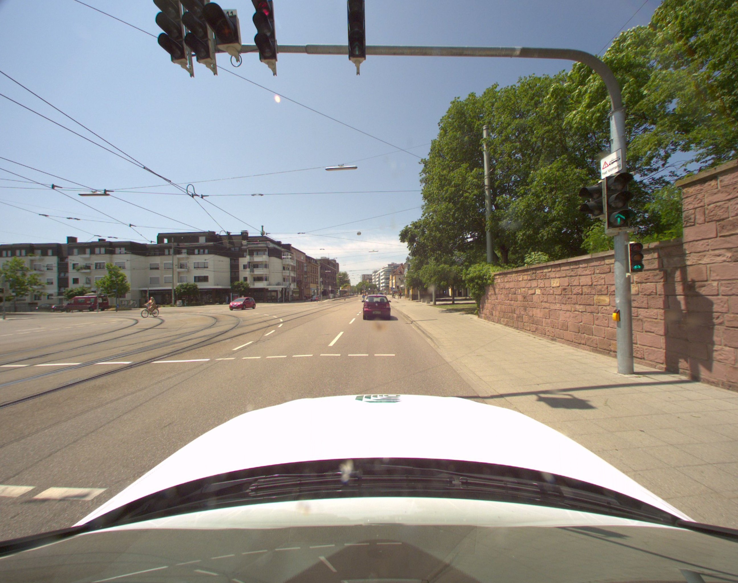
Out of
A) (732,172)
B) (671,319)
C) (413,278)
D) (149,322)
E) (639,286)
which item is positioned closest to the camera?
(732,172)

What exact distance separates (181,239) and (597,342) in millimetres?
70680

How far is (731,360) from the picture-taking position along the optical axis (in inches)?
142

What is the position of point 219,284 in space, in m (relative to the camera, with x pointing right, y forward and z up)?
(-32.23, 57.45, 1.04)

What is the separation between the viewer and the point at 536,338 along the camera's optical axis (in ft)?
25.8

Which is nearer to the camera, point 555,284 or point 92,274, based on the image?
point 555,284

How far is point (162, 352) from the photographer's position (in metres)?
8.41

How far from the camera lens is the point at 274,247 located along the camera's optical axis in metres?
61.6

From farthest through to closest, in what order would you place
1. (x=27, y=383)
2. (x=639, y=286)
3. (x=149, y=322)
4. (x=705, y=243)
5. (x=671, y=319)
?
(x=149, y=322)
(x=27, y=383)
(x=639, y=286)
(x=671, y=319)
(x=705, y=243)

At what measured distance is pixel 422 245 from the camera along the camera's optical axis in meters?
18.0

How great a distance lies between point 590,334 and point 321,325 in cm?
1081

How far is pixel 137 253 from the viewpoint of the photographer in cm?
5409

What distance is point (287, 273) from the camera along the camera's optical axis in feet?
218

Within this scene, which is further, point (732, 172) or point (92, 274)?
point (92, 274)

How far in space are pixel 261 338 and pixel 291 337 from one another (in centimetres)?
129

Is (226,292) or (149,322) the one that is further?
(226,292)

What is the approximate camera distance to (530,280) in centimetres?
848

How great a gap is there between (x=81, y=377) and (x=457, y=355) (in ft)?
26.9

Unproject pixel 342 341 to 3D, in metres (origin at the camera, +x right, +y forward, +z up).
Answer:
(-1.01, 8.82, -1.62)

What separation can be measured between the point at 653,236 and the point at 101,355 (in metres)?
14.2

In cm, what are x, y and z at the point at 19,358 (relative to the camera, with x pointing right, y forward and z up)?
(-1030, 802, -198)

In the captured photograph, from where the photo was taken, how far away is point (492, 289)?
11393mm

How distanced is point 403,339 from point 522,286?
4217 millimetres
